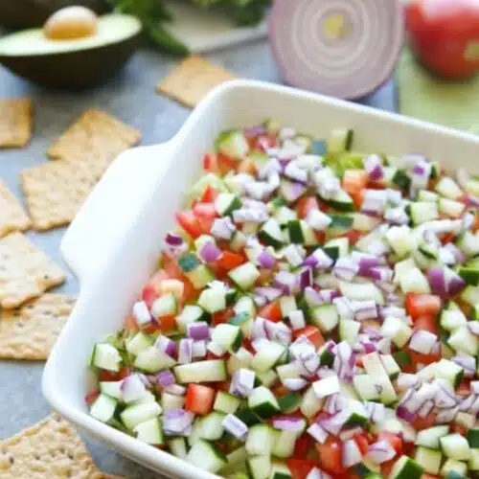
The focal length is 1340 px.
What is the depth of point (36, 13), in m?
0.824
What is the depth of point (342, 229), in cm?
66.7
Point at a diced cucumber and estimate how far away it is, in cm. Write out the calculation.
Pixel: (201, 372)
Edge pixels: (174, 374), (225, 370)
Span in the image = sqrt((225 - 174)^2 + (374 - 370)^2) = 51 px
Physical span: about 2.3 cm
Distance from the camera = focal length * physical span / span in the image = 1340 * 2.3 / 51 = 60.4 cm
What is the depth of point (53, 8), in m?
0.819
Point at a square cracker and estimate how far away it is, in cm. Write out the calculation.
Pixel: (94, 138)
Edge pixels: (49, 148), (137, 130)
Span in the image = sqrt((137 - 49)^2 + (148 - 130)^2) = 90 px
Physical span: about 5.3 cm
Distance from the camera = focal length * physical span / span in the image = 1340 * 5.3 / 90 = 78.9 cm
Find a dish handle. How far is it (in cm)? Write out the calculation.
Pixel: (112, 207)
Edge pixels: (70, 268), (167, 142)
Span in the image = sqrt((167 - 70)^2 + (268 - 142)^2) = 159 px
Physical span: about 7.8 cm
Distance from the camera = focal length * physical span / span in the image = 1340 * 7.8 / 159 = 65.7 cm
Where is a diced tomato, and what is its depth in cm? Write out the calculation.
Pixel: (422, 305)
Edge pixels: (406, 305), (440, 304)
Span in the image = sqrt((440 - 406)^2 + (305 - 304)^2) = 34 px
Physical span: about 1.6 cm
Distance from the camera = focal length * physical span / span in the image = 1340 * 1.6 / 34 = 63.1 cm
